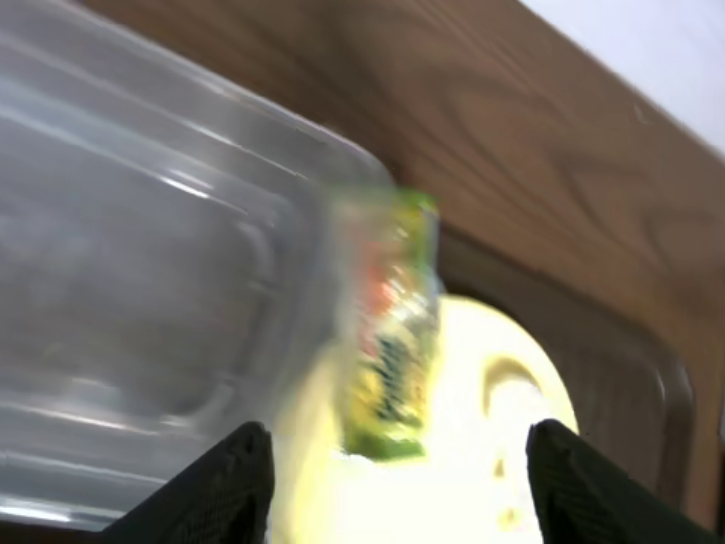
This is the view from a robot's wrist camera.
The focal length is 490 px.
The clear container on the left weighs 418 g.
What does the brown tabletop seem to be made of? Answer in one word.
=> Wood
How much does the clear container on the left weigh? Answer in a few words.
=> 418 g
From this vantage point, how far off is the wrapper at [391, 327] (mm)?
=> 245 mm
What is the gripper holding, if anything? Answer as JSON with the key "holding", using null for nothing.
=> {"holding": null}
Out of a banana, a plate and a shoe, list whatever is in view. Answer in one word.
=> Plate
